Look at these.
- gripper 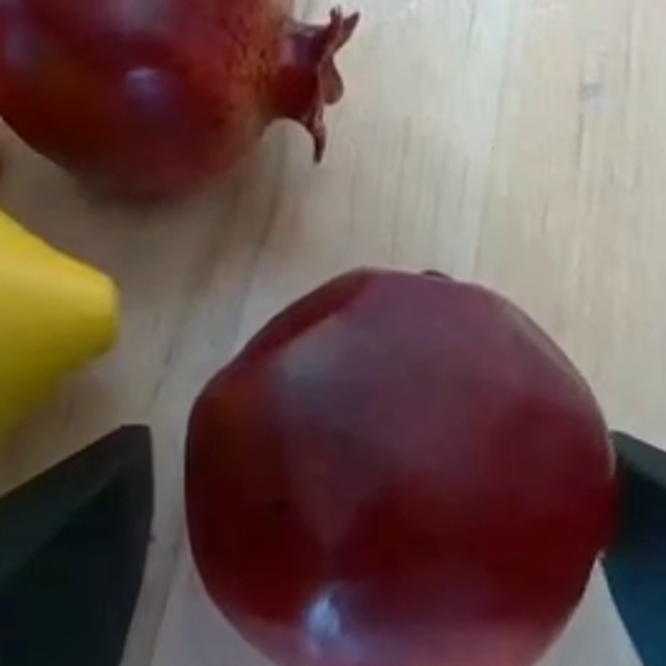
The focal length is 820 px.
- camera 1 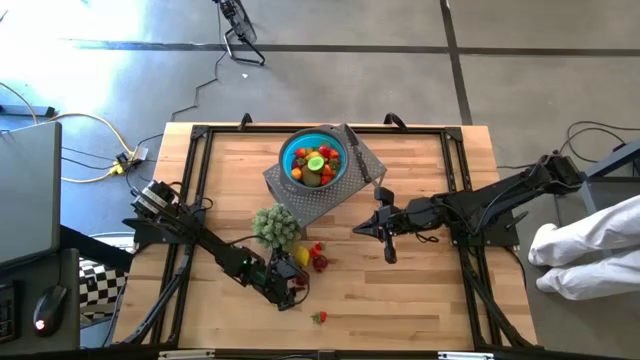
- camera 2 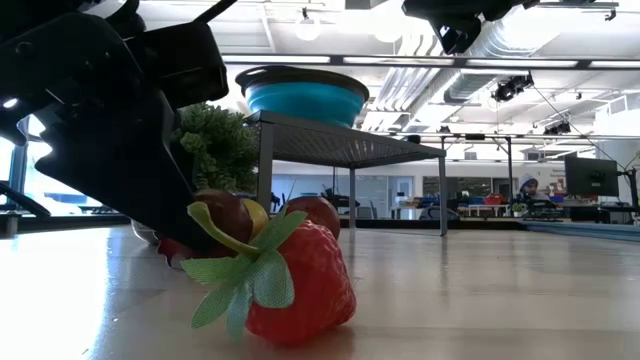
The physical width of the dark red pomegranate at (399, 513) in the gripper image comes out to 4.6 centimetres.
